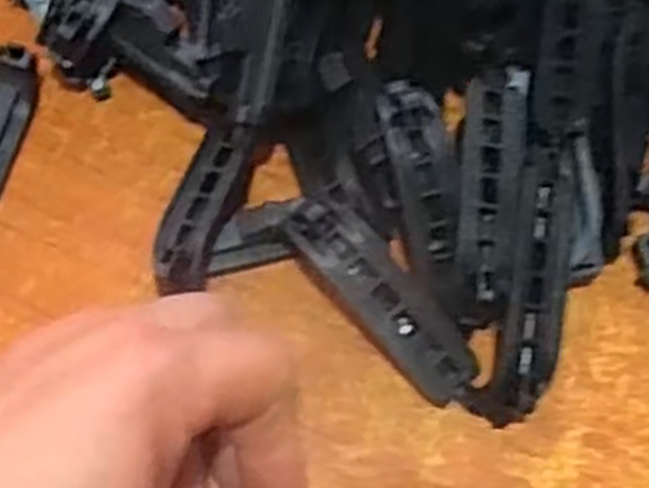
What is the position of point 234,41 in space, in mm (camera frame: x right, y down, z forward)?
(-26, -59, 308)

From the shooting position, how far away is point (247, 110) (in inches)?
12.20

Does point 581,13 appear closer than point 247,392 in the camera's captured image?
No

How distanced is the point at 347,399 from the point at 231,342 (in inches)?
2.59

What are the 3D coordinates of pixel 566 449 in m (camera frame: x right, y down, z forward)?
(0.069, 0.059, 0.306)

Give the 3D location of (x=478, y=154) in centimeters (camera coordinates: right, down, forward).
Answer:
(4.5, -2.6, 31.0)

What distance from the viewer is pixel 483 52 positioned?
12.56 inches

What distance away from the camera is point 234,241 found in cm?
32.0

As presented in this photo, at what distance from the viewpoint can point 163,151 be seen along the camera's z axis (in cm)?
34.0

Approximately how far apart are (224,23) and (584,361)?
146 millimetres

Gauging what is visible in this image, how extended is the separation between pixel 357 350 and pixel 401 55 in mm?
91

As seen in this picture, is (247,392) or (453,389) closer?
(247,392)

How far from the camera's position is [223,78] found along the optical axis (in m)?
0.31

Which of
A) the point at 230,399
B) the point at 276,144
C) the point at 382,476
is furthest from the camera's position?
the point at 276,144

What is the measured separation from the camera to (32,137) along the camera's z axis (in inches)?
13.39

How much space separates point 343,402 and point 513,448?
50mm

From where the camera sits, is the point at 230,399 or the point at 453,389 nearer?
the point at 230,399

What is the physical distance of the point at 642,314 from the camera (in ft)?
1.06

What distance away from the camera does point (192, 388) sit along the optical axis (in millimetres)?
241

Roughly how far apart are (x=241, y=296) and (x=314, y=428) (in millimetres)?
46

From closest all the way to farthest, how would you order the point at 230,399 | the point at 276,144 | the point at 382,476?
1. the point at 230,399
2. the point at 382,476
3. the point at 276,144

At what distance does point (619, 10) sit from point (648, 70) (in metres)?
0.02

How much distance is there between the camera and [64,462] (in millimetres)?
217
